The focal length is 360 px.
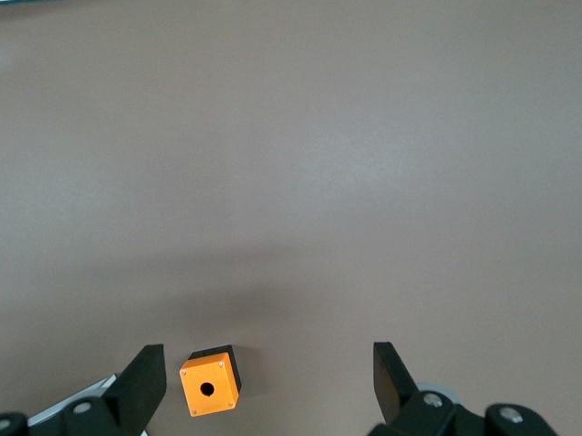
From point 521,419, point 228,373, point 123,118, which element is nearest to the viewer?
point 521,419

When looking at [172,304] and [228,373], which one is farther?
[172,304]

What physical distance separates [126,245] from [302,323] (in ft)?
1.064

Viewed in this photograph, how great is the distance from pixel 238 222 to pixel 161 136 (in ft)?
0.619

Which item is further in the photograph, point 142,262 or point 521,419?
point 142,262

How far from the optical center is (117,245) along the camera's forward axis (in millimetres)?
594

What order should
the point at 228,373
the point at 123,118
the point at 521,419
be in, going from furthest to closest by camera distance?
1. the point at 123,118
2. the point at 228,373
3. the point at 521,419

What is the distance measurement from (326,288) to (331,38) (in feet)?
1.315

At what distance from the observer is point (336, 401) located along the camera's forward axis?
59.8cm

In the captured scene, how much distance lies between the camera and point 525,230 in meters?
0.568

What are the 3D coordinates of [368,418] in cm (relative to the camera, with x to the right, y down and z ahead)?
(13.3, 34.1, 59.8)

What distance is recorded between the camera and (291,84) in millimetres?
567

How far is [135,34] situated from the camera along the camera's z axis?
1.872 feet

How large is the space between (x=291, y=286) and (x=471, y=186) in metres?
0.334

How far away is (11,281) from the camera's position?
604mm

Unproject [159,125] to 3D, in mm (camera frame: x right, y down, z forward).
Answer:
(-216, -152, 579)

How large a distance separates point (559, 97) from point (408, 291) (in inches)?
15.29

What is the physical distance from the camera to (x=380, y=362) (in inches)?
5.29

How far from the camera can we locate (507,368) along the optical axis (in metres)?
0.583

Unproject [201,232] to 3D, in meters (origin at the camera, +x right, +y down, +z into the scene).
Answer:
(-0.149, 0.024, 0.587)

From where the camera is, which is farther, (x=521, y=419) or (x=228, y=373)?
(x=228, y=373)

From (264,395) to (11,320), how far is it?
0.455 metres

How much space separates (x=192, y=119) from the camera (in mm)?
576
